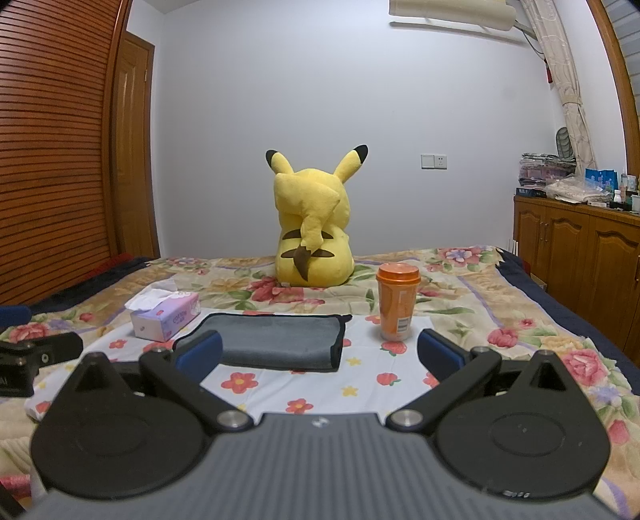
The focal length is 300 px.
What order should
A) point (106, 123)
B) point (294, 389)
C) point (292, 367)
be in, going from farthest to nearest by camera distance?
point (106, 123) → point (292, 367) → point (294, 389)

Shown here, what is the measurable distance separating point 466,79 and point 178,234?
2277mm

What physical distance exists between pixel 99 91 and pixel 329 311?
46.74 inches

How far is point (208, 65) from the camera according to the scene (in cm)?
164.0

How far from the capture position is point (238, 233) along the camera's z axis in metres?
1.937

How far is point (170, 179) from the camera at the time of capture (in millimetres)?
1887

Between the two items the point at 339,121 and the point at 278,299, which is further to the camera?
the point at 339,121

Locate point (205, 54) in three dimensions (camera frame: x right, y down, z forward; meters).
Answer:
(-0.835, -1.497, 1.616)

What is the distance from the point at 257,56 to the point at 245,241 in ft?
4.234

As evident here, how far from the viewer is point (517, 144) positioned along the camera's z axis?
60.75 inches

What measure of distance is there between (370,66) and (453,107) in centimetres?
58.5

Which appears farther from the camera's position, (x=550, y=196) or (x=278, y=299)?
(x=550, y=196)

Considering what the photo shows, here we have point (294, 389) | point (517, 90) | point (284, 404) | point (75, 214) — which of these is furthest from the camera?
point (517, 90)

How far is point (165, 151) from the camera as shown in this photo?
1.837 m

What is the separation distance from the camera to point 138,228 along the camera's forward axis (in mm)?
1759

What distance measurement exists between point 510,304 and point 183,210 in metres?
2.016

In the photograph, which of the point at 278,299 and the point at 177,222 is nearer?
the point at 278,299

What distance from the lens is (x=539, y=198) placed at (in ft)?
4.382

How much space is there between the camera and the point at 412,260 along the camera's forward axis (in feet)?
3.434

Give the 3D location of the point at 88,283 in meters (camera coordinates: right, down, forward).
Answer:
(-0.773, 0.066, 0.755)

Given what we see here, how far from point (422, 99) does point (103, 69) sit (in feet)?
5.702

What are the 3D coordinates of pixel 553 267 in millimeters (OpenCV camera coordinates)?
(1250, 24, 1245)

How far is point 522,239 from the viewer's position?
1.587 m
